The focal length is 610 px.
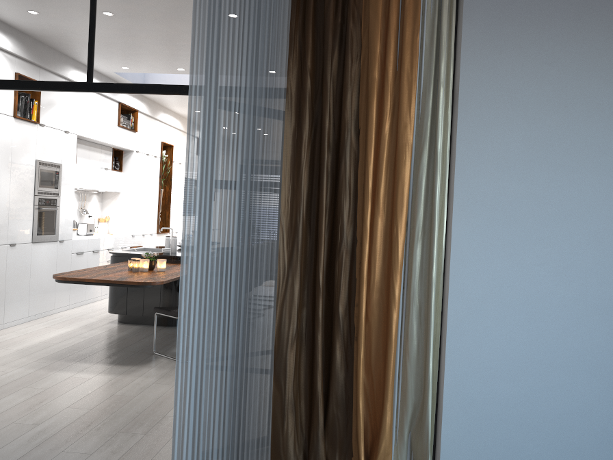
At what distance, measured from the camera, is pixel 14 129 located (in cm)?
687

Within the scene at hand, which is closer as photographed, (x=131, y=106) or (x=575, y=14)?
(x=575, y=14)

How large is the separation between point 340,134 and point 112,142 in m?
7.22

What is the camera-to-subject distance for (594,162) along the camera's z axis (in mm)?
2961

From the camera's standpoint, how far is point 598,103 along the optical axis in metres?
2.95

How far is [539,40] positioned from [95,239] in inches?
295

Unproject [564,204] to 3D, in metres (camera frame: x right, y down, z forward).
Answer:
(1.28, -0.13, 2.98)

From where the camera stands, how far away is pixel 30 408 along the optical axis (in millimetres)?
4322

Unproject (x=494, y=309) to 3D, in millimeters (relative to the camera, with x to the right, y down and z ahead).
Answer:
(940, 398, 3028)

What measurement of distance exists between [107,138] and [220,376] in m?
6.93

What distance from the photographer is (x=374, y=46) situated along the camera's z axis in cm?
296

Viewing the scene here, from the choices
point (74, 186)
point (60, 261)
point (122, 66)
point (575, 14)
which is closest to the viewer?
point (575, 14)

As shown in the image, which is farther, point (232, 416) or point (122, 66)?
point (122, 66)

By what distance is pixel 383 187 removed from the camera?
2986mm

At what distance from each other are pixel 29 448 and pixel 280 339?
1.83 meters

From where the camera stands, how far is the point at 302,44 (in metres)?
2.97

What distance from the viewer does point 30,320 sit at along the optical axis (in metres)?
7.44

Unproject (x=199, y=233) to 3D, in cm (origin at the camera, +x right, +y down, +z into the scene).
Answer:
(-56, 2, 316)

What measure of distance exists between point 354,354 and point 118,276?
334 centimetres

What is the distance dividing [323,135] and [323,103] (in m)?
0.16

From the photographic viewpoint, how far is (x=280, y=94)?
10.1 feet

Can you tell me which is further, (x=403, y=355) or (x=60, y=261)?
(x=60, y=261)

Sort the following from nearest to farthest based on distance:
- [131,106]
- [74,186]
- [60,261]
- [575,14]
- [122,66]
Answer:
[575,14], [122,66], [60,261], [74,186], [131,106]
